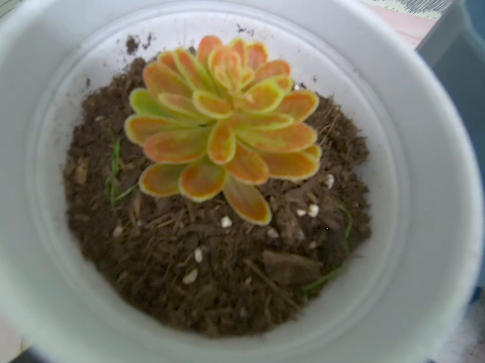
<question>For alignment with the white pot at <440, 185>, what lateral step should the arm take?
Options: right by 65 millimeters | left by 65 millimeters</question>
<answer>right by 65 millimeters</answer>
